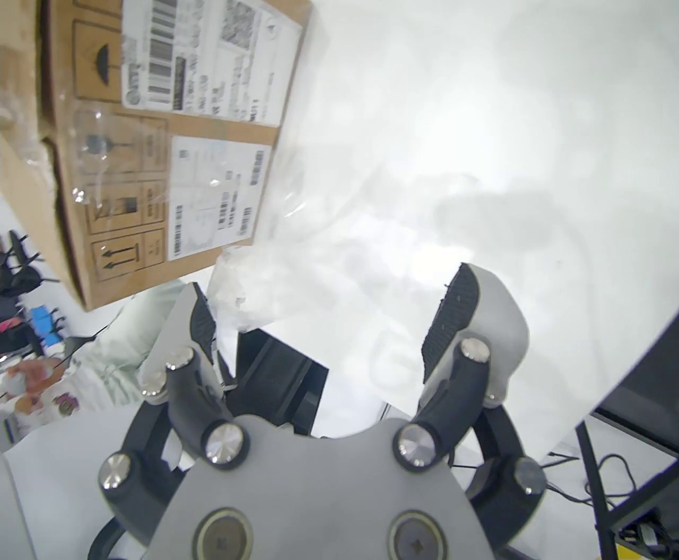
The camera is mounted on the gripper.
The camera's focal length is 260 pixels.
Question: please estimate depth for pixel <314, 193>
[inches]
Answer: I'd say 9.2 in.

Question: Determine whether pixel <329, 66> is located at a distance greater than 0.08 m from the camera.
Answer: Yes

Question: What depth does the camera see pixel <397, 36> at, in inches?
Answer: 6.4 in, roughly.

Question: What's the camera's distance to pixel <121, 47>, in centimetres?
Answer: Maybe 11.0 cm.

